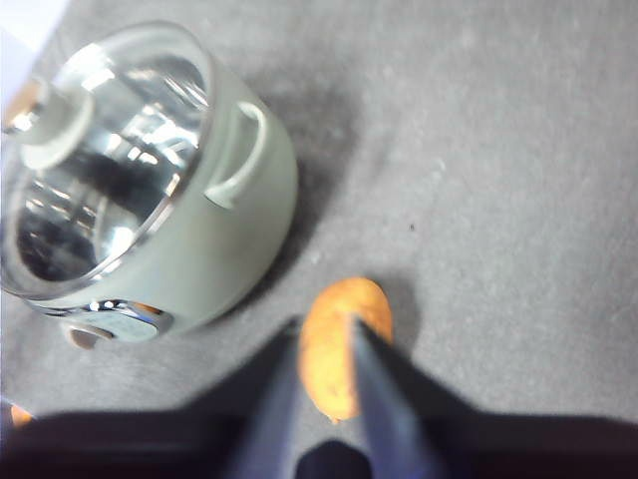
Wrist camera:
[INFO] the lid camera depth: 41.4 cm
[INFO] wrist-cam fingertip alignment to the lid: 20.3 cm to the left, 0.0 cm up
